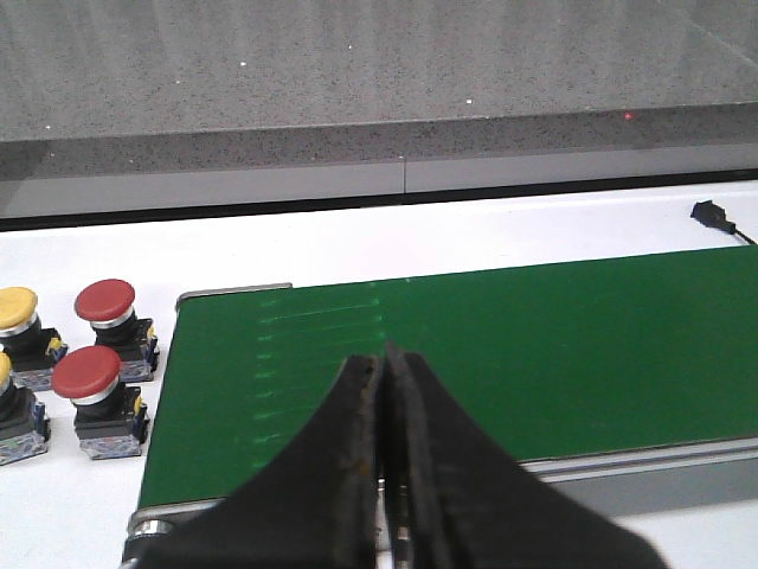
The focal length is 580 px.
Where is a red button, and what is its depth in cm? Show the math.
Position in the image: (103, 301)
Endpoints: (76, 299), (133, 299)
Apparent size = 133 - 76 = 57 px
True size: about 3.7 cm
Distance from the camera = focal length * true size / apparent size = 580 * 3.7 / 57 = 37.6 cm
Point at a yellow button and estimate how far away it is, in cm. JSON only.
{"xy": [17, 299], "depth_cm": 39.0}
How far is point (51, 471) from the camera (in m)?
0.373
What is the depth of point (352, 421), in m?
0.087
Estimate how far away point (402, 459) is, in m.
0.094
